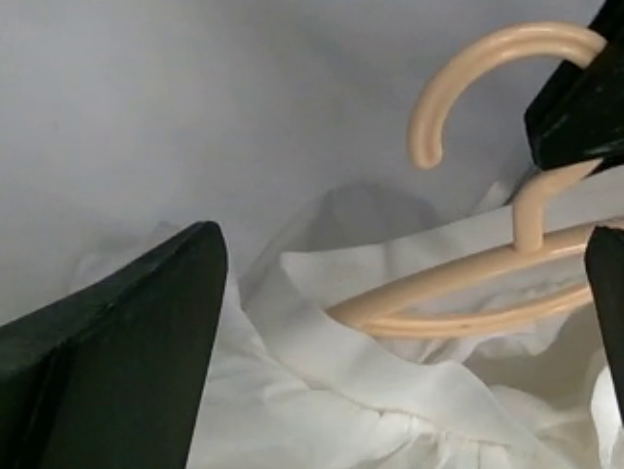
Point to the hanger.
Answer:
(573,260)

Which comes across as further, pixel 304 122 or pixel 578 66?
pixel 304 122

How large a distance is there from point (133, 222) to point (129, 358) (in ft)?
1.193

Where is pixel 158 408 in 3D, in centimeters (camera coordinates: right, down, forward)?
(-2.2, 2.5, 11.8)

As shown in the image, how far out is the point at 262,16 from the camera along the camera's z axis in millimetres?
490

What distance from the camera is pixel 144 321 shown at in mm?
111

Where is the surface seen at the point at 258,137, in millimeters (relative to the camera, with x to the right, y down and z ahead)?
(-33, -62, 478)

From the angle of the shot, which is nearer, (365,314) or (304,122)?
(365,314)

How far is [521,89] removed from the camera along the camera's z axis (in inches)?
20.15

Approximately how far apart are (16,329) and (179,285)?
0.030 meters

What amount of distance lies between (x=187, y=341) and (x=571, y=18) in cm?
48.4

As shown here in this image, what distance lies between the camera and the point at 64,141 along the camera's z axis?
1.511 feet

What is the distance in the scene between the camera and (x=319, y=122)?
1.595 feet

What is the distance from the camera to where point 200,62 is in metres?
0.479

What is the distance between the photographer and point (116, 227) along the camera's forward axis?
45.8 centimetres

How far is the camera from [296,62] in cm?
48.9

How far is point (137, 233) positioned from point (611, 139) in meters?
0.318

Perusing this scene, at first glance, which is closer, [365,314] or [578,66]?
[578,66]
